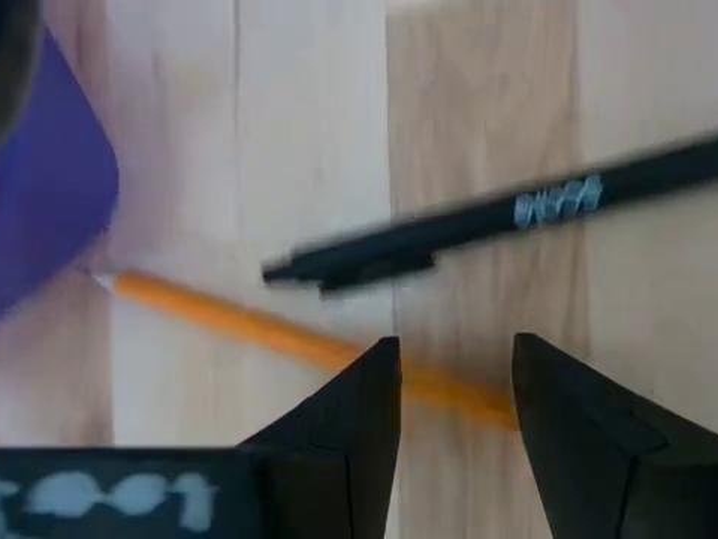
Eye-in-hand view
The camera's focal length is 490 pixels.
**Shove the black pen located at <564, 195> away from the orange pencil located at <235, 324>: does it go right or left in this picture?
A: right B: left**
A

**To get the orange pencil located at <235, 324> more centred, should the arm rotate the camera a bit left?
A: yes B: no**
A

